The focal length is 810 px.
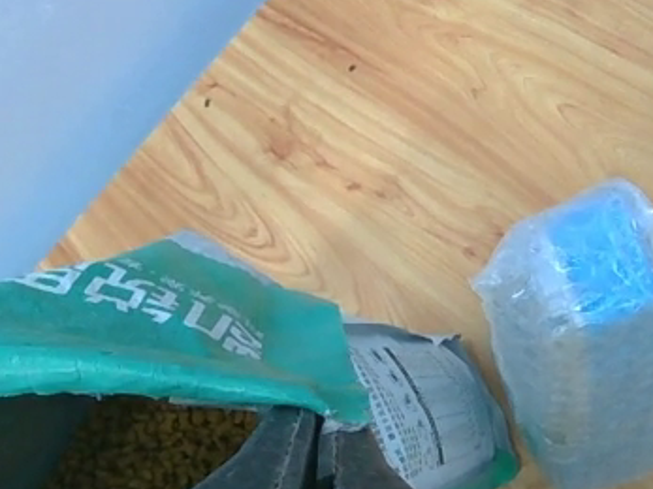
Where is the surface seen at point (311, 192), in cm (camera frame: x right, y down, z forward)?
(-1.0, -3.4, 55.2)

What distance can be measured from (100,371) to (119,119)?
55.2cm

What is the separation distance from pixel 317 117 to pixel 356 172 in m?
0.058

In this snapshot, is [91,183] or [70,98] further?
[91,183]

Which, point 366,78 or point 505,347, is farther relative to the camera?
point 366,78

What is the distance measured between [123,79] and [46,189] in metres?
0.105

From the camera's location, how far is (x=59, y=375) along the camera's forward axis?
13.3 cm

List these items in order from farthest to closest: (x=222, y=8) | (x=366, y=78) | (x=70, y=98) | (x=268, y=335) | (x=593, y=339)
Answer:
(x=222, y=8)
(x=70, y=98)
(x=366, y=78)
(x=593, y=339)
(x=268, y=335)

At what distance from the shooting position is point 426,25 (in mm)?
564

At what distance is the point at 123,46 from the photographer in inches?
24.62

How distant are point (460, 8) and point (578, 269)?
1.182ft

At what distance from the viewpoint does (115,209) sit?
623 mm

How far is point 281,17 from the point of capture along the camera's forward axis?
62.5 cm

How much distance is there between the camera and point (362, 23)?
58.9 cm

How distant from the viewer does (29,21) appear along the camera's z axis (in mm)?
571

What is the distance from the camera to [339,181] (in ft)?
1.791

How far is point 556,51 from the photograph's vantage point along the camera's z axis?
51.3 cm

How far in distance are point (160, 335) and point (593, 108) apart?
0.394 m

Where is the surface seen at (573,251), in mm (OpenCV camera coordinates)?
(74, 2, 241)

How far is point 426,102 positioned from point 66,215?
316 millimetres

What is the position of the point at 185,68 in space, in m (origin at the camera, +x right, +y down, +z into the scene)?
(-0.113, -0.141, 0.669)

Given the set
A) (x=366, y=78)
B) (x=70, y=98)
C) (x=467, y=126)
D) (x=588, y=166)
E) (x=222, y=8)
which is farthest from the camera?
(x=222, y=8)

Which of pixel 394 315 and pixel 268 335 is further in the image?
pixel 394 315
